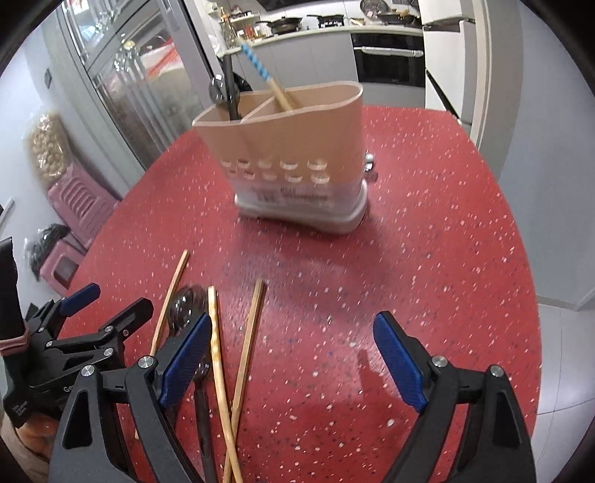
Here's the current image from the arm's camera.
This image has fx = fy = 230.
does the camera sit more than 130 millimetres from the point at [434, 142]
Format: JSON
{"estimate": true}
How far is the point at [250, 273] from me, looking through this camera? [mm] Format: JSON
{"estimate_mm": 231}
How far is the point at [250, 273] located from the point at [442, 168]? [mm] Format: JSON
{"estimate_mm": 293}
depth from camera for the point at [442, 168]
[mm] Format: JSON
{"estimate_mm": 256}
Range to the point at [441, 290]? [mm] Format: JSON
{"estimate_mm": 170}
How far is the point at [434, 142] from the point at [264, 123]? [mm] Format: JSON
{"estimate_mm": 309}
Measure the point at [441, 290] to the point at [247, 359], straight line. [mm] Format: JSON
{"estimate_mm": 180}
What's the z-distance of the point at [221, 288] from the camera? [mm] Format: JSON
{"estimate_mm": 229}
